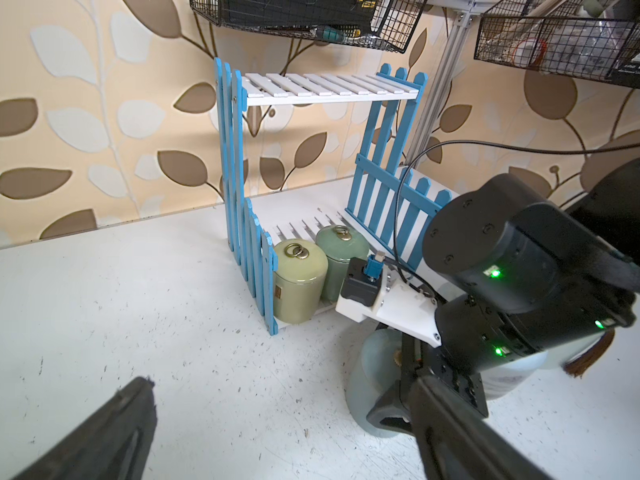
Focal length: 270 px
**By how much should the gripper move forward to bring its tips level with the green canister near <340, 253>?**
26.3 centimetres

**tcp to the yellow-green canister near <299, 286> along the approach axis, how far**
21.2 centimetres

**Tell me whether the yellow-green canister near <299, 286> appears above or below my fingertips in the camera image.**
above

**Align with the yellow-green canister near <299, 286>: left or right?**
right

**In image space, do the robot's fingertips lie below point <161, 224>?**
yes

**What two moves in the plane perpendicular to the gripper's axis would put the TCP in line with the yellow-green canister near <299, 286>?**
1.8 centimetres right; 11.4 centimetres down

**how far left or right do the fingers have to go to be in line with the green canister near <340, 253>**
7.7 centimetres right

